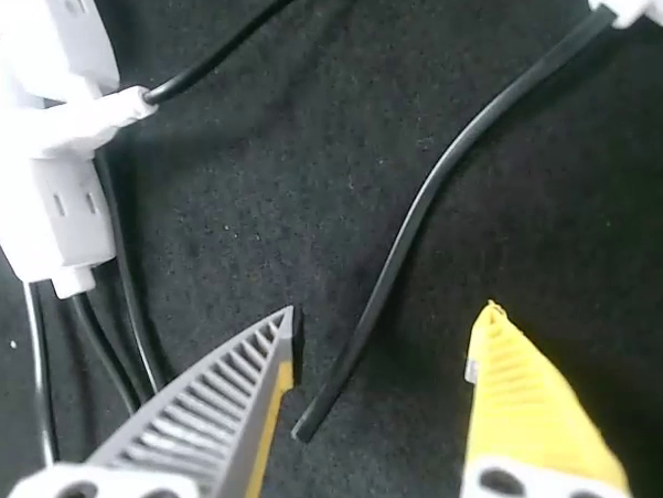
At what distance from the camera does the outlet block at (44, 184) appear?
Around 145 mm.
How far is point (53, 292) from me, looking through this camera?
Around 175 mm.
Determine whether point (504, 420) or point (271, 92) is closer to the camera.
Point (504, 420).
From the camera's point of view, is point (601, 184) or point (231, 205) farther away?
Point (231, 205).
